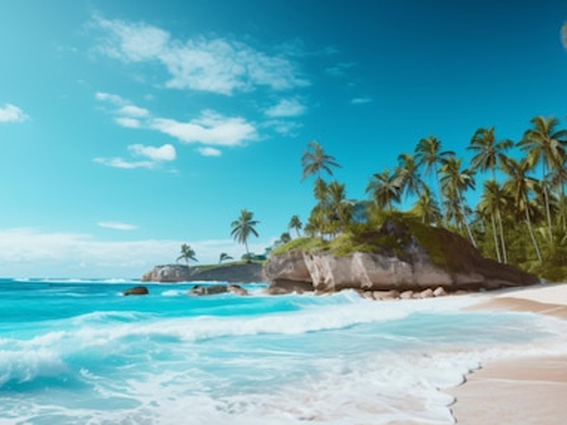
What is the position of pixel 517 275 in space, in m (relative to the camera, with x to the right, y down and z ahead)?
(17.69, 4.79, 26.21)

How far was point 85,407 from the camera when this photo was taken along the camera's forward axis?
5.46 m

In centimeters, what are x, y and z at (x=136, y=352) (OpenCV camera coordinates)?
(-340, 335, 940)

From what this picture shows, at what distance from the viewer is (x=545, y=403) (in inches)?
147

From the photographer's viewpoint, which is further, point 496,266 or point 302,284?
point 302,284

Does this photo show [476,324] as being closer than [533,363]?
No

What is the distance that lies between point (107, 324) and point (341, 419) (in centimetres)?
1416

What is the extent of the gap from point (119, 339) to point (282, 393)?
7349mm

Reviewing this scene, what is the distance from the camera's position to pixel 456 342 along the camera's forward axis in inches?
311

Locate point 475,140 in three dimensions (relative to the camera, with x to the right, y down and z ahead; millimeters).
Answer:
(17567, -6537, 32100)

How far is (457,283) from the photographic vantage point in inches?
1025

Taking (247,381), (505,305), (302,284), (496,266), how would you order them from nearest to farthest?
(247,381), (505,305), (496,266), (302,284)

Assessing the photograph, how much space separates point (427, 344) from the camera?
26.2 feet

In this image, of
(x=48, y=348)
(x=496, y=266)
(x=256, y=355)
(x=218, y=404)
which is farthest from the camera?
(x=496, y=266)

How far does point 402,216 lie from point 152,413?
85.3 feet

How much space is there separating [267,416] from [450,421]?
1.99m

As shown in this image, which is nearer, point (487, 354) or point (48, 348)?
point (487, 354)

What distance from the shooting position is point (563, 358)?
568 cm

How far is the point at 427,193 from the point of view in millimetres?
37700

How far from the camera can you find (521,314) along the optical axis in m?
12.5

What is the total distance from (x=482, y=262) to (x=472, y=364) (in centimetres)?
2421

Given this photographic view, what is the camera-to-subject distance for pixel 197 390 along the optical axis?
19.2 feet

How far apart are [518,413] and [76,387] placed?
21.7 feet
